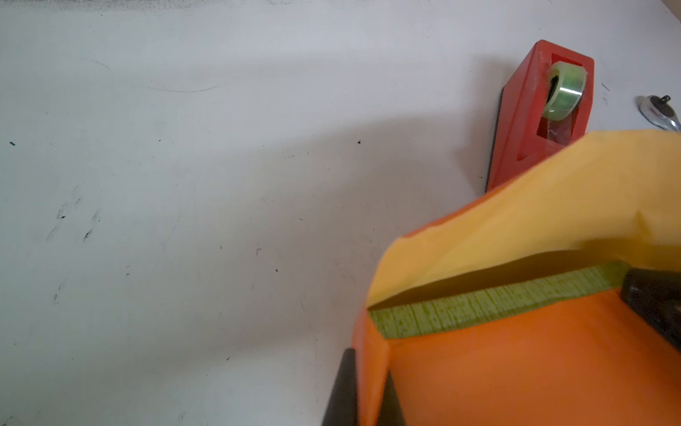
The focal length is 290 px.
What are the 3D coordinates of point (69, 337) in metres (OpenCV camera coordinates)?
(-0.182, 0.078, 0.217)

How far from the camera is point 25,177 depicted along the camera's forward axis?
0.257 meters

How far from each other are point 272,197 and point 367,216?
3.33 inches

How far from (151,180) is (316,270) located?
6.24 inches

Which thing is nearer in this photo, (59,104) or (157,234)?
(157,234)

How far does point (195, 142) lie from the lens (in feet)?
0.911

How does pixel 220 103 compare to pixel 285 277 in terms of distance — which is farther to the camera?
pixel 220 103

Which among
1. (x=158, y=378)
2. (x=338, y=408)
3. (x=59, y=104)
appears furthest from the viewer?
(x=59, y=104)

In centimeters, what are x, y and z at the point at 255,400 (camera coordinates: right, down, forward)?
(-5.6, 11.8, 20.8)

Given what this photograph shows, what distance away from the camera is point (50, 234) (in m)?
0.242

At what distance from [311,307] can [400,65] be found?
0.874ft

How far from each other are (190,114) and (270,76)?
8.7 cm

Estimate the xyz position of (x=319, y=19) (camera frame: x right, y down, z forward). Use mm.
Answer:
(-24, -222, 351)

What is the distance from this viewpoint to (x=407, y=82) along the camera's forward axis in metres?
0.320

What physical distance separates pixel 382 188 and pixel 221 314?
0.162m

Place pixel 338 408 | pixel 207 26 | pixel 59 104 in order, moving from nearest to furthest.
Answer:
1. pixel 338 408
2. pixel 59 104
3. pixel 207 26

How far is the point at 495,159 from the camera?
0.271 m

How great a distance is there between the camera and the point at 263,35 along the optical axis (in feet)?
1.100

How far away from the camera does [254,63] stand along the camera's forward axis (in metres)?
0.318

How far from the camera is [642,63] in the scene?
14.16 inches

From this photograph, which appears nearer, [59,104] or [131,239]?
[131,239]

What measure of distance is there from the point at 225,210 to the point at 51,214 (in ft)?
0.420

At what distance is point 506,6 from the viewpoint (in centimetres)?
38.7
